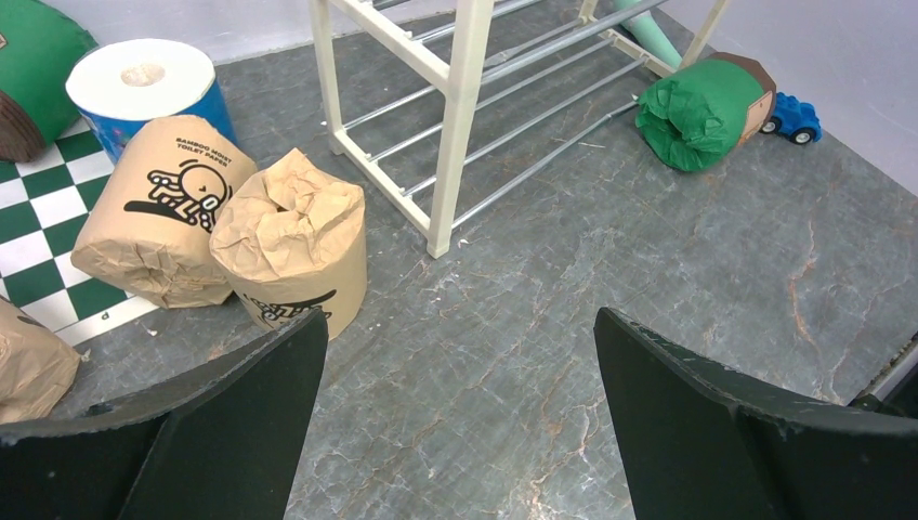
Query: Suppose a person claims the tan roll at (x=183, y=168) is closer to the lens than the mint-green tube. Is that person wrong or right? Answer in JSON.
Result: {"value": "right"}
Query: If the camera wanted to lean toward the mint-green tube, which way would it lean, right or left? Answer in JSON.
Result: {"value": "right"}
Query: Which direction, right or left as seen in the image, should the tan roll at (x=183, y=168) be nudged to get it closer to the green roll at (x=706, y=105)? Answer in JSON.
Result: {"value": "right"}
Query: If the tan roll at (x=183, y=168) were knocked directly away from the blue toy car, would it slide toward the left or right edge of the picture? Answer in JSON.
Result: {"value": "left"}
Query: For a vector drawn from the mint-green tube to the blue toy car in image coordinates, does its horizontal component point right or left? Answer in JSON.
Result: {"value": "right"}
Query: If the camera moved only as far as the blue toy car is away, would it still fall short of the tan roll at (x=183, y=168)? Answer in JSON.
Result: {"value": "no"}
